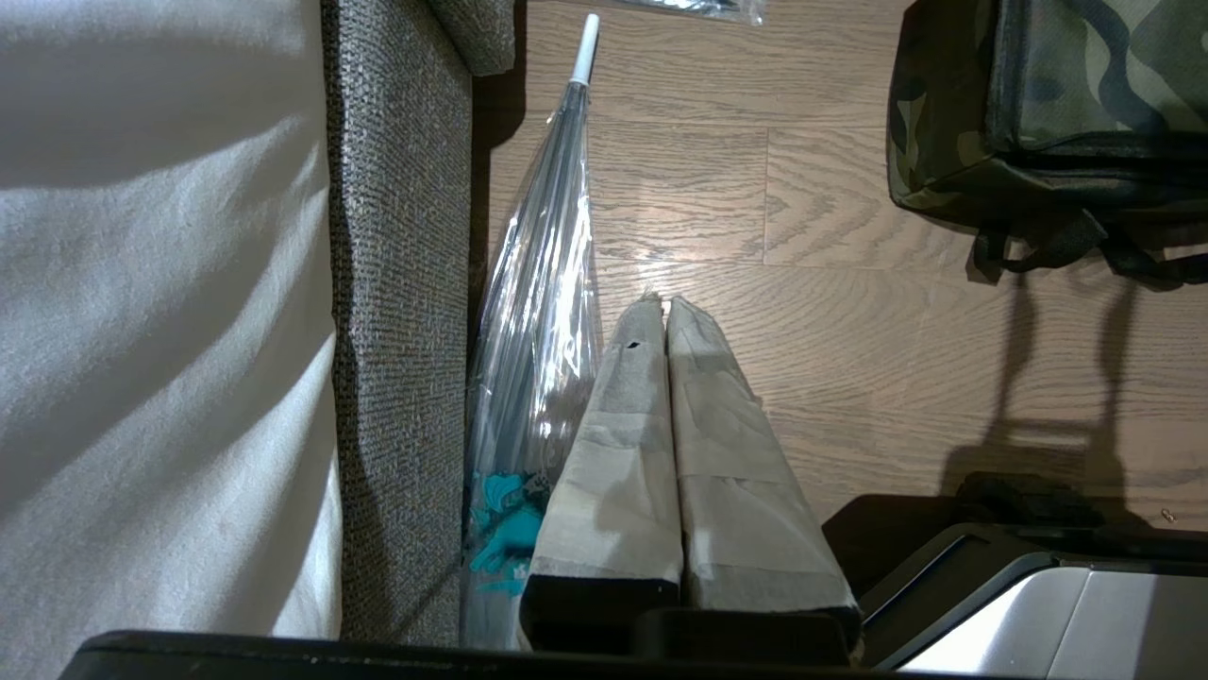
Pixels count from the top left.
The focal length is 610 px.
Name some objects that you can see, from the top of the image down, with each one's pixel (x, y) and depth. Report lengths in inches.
- gray fabric sofa: [399, 73]; 12.3 in
- camouflage bag: [1060, 131]; 16.3 in
- clear plastic umbrella: [532, 376]; 20.8 in
- white blanket: [167, 430]; 6.6 in

